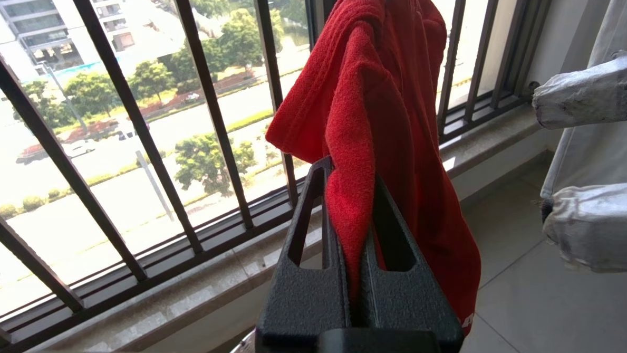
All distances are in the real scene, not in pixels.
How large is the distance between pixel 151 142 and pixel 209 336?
0.49 meters

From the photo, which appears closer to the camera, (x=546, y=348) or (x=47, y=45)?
(x=47, y=45)

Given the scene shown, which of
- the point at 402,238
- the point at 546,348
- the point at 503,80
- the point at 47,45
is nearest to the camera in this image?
the point at 402,238

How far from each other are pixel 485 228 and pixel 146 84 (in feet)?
3.65

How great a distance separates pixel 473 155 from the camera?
3.431 ft

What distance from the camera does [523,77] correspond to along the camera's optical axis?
3.874ft

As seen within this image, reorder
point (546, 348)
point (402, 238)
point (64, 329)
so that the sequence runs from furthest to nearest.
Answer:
point (546, 348), point (64, 329), point (402, 238)

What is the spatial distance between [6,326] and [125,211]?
306mm

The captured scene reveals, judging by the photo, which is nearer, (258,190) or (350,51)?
(350,51)

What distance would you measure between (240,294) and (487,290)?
717 millimetres

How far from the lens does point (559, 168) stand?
682mm

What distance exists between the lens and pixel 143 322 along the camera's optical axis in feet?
2.30

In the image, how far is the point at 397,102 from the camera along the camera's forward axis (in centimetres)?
11.0

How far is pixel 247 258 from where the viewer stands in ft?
2.64

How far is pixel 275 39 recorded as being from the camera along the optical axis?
2.207 feet

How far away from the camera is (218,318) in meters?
0.79

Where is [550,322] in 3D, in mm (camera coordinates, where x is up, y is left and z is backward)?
(-394, -642, -913)

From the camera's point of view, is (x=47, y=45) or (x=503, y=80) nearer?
(x=47, y=45)

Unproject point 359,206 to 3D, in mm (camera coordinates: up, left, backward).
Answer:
(-8, -12, -86)

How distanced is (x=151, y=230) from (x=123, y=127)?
0.26 m

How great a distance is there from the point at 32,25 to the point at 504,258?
125.6cm

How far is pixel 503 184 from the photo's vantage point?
1.32 meters

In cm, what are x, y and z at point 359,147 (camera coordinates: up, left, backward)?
(0.8, -1.2, -9.2)
